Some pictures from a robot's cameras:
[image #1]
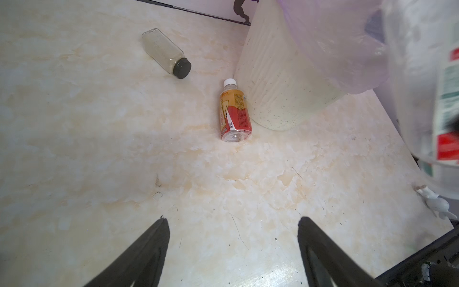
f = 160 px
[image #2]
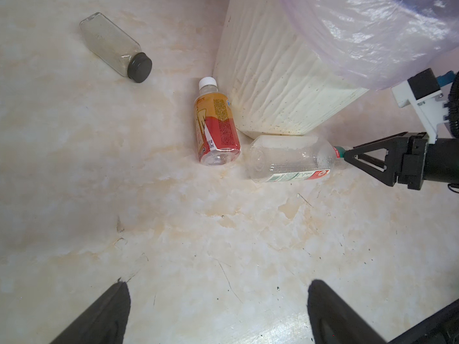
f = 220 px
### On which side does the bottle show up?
left

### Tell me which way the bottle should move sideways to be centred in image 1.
right

